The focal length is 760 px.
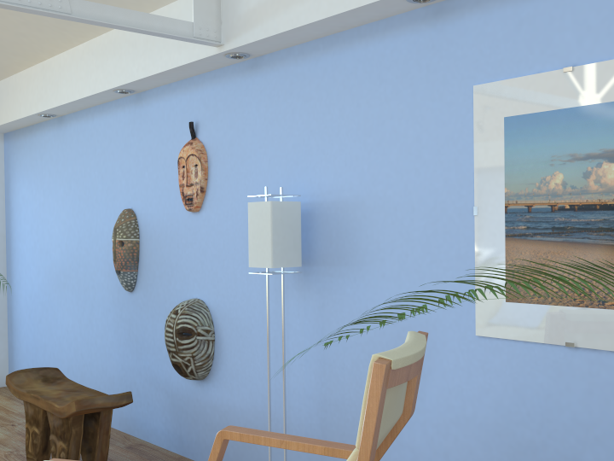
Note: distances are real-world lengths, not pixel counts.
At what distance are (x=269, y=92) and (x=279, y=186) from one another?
0.47 meters

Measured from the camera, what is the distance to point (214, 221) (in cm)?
416

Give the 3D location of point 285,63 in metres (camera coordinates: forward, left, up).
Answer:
(3.69, 0.11, 0.81)

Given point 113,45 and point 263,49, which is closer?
point 263,49

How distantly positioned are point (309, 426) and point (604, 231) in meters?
1.74

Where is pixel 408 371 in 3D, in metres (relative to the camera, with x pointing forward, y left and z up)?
(2.11, -0.28, -0.40)

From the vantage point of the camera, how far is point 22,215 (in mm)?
6292

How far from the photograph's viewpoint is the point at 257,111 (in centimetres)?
386

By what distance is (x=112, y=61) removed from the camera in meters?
4.61

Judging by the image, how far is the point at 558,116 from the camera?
101 inches

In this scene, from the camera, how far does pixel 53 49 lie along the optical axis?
5.15 meters

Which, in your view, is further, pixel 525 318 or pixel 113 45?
pixel 113 45

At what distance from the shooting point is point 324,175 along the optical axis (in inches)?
137

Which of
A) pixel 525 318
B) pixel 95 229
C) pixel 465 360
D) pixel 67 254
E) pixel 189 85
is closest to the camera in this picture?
pixel 525 318

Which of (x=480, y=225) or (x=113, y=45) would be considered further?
(x=113, y=45)

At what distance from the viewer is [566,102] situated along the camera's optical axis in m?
2.55

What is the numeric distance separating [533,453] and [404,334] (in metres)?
0.70

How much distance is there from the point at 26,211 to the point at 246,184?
10.0 ft

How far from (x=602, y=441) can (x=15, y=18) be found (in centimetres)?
420

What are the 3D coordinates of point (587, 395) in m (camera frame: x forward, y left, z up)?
(2.51, -0.94, -0.55)

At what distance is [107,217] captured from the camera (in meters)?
5.13

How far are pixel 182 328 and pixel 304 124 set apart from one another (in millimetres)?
1355

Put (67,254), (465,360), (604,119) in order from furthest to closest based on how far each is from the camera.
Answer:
(67,254)
(465,360)
(604,119)
